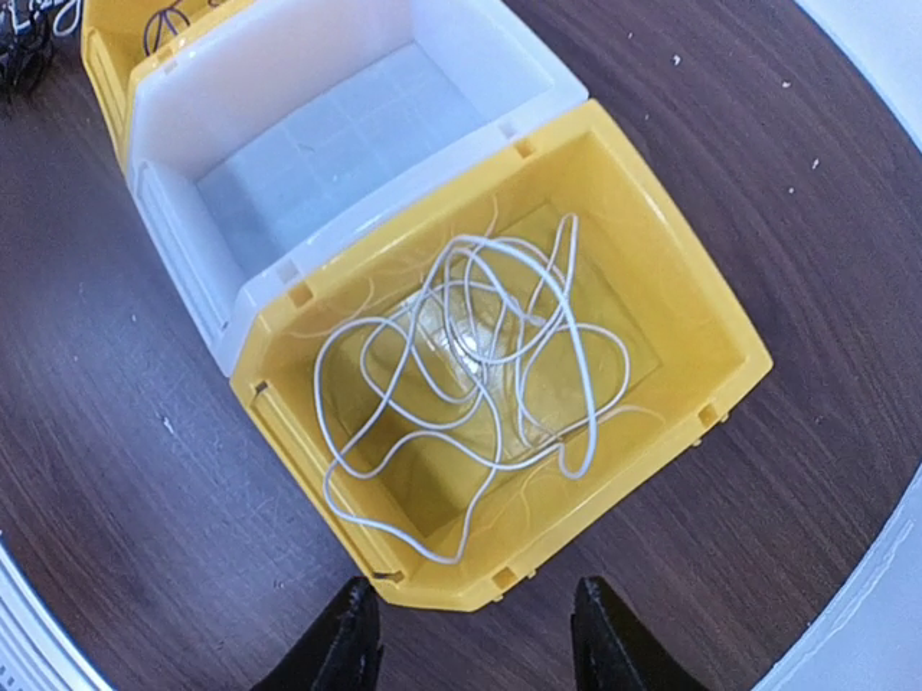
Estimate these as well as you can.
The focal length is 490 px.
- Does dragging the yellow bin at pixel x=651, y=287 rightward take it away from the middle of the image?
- Yes.
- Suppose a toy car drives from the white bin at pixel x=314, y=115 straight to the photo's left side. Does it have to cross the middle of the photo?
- No.
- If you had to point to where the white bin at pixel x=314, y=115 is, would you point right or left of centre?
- Left.
